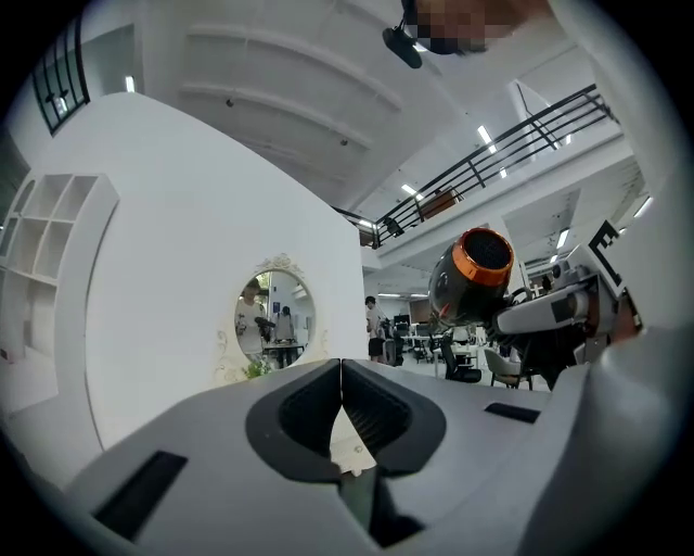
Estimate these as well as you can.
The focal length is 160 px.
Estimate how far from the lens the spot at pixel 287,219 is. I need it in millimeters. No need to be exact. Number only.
1080
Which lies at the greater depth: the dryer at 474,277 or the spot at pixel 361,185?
spot at pixel 361,185
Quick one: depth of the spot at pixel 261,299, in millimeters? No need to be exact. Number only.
878
